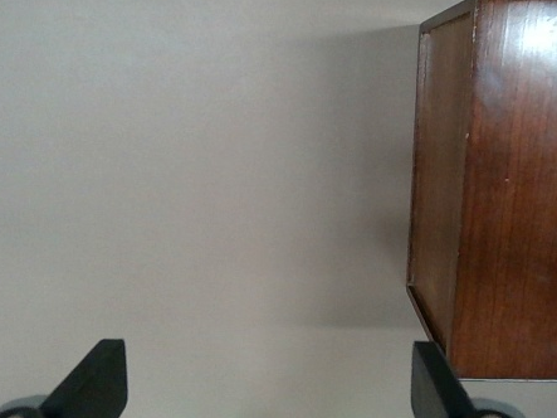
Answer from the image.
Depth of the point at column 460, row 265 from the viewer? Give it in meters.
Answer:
I'd estimate 0.430 m.
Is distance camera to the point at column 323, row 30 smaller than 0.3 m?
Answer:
no
